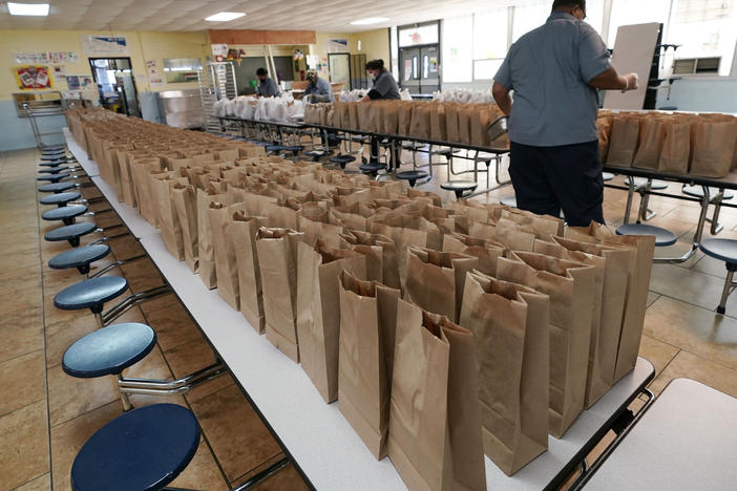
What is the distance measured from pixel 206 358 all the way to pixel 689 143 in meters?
3.04

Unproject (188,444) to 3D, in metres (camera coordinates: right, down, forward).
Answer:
(-0.44, 0.49, 1.05)

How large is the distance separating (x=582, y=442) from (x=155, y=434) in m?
0.98

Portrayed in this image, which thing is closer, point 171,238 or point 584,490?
point 584,490

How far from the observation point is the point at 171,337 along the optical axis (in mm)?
2523

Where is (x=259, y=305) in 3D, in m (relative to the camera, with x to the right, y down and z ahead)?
(-0.29, 0.16, 1.16)

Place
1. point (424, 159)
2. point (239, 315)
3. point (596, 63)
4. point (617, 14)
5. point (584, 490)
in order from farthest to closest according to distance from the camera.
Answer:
point (617, 14), point (424, 159), point (596, 63), point (239, 315), point (584, 490)

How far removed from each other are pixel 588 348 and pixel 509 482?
27cm

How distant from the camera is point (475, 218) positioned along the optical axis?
1.13 m

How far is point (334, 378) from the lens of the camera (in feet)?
2.91

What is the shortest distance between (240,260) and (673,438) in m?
1.06

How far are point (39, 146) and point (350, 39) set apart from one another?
11423mm

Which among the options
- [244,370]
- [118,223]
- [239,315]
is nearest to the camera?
[244,370]

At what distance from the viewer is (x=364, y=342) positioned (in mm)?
736

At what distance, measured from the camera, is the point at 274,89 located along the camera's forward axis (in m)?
9.88

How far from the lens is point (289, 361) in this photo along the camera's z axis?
3.46ft

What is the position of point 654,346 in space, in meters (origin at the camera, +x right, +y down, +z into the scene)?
(1.48, 0.52, 2.22)

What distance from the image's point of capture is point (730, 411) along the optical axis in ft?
2.99

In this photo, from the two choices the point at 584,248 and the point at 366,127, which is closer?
the point at 584,248

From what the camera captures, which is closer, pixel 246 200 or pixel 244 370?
pixel 244 370

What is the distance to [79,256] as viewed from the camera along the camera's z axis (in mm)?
2459

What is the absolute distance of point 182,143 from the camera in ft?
9.64

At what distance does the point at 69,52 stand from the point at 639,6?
46.6 ft
